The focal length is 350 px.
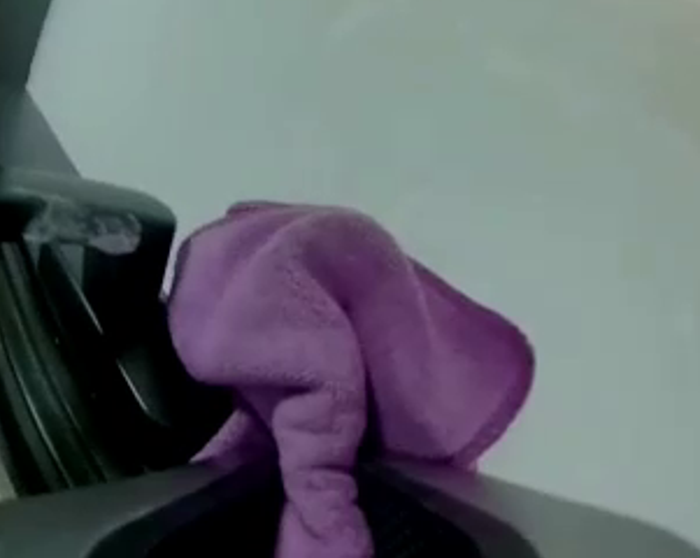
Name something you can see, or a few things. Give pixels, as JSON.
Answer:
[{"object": "cloth", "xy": [345, 347]}]

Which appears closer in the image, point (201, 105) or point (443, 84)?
point (443, 84)

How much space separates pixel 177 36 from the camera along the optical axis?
0.155 metres

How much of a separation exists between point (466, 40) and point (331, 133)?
56 mm

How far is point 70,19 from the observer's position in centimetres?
22.0

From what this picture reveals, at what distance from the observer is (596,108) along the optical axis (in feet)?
0.284

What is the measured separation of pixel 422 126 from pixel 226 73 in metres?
0.097

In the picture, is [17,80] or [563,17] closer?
[563,17]

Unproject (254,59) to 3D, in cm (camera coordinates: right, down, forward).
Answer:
(-4.0, -9.5, 13.3)

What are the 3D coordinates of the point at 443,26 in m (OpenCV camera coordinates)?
(0.032, -0.082, 0.099)

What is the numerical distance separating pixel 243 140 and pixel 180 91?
0.193 feet

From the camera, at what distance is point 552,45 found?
0.088 meters

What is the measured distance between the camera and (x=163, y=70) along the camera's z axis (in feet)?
0.534

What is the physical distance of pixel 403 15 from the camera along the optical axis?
0.104m

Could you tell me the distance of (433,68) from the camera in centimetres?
10.3

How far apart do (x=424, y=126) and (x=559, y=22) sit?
5.4cm

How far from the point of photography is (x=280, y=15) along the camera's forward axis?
0.125 metres

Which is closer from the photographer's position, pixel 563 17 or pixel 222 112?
pixel 563 17
